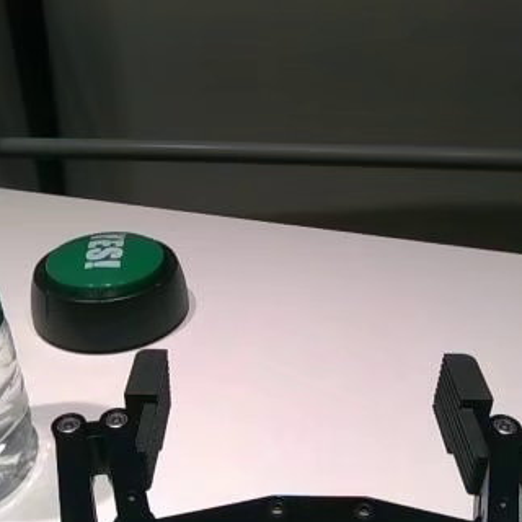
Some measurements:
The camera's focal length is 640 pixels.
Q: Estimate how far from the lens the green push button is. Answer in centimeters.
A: approximately 32.7 centimetres
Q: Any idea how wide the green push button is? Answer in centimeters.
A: approximately 8.3 centimetres
